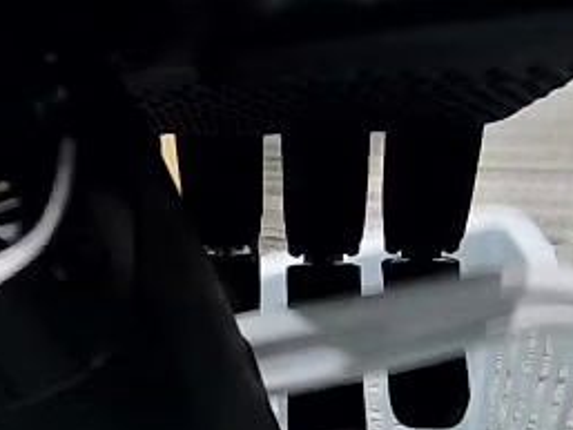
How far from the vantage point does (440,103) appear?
3.36 inches

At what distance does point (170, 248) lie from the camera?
0.202ft

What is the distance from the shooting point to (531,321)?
0.11 m

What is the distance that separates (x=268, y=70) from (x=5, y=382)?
0.04 metres

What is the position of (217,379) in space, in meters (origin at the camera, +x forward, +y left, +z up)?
(0.066, 0.007, -0.017)

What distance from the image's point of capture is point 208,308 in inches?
2.59

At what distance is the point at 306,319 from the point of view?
0.338 ft

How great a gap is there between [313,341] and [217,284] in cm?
3.7

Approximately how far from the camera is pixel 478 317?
107 mm

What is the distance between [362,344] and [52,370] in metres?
0.06

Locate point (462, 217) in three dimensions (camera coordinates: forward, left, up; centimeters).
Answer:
(12.1, -3.1, -0.1)

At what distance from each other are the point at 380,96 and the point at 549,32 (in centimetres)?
2.0

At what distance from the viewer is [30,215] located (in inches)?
2.09

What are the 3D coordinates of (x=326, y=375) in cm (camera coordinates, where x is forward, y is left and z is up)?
(10.2, -0.6, -2.5)

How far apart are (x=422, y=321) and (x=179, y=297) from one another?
5.4 cm

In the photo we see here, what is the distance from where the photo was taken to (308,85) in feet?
0.23

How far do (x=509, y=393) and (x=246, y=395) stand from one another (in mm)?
287

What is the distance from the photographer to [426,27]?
0.06m
